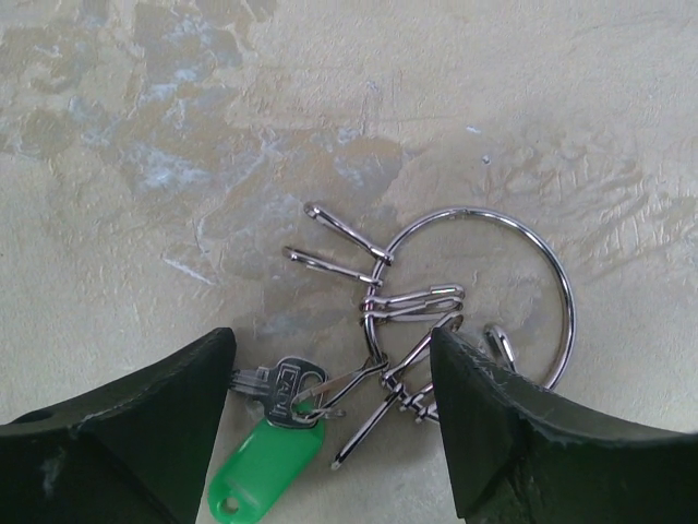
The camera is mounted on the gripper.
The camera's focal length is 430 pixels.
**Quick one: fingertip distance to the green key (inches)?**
Something like 1.7 inches.

